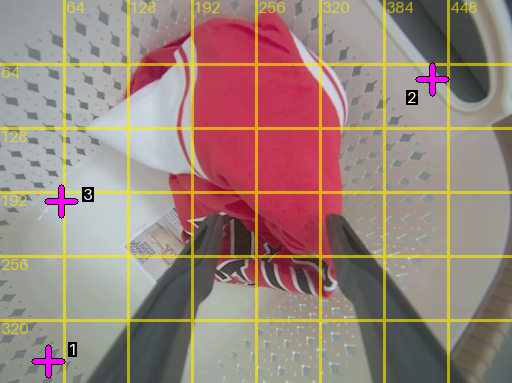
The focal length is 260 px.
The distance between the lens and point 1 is 18.7 cm.
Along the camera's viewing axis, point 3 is 22.9 cm out.
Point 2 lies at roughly 11.8 cm from the camera.
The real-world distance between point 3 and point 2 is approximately 28.0 cm.
